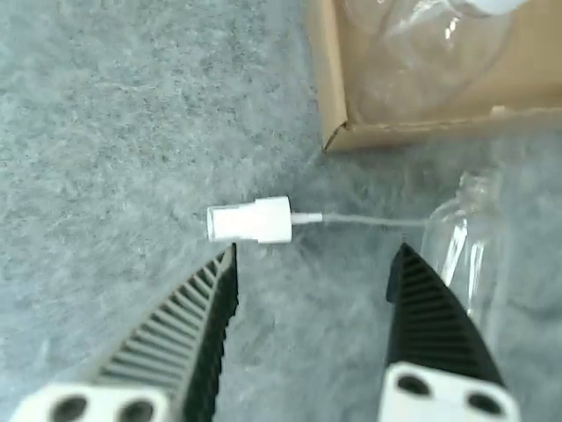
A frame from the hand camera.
[request] Can you tell how far point column 316, row 61 is from the camera? (Unit: mm) Answer in a sentence.
[reply] By my estimate, point column 316, row 61 is 201 millimeters from the camera.
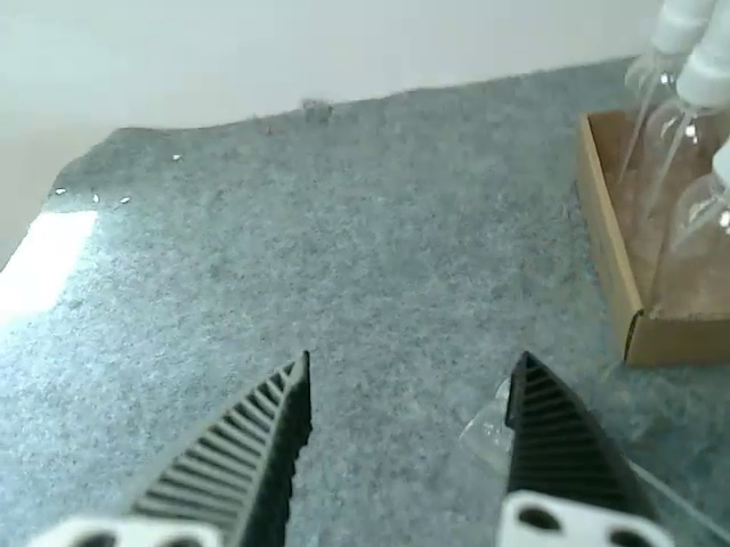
[request] Can you tell how far point column 338, row 137 is from the camera? (Unit: mm) Answer in a sentence.
[reply] By my estimate, point column 338, row 137 is 498 millimeters from the camera.
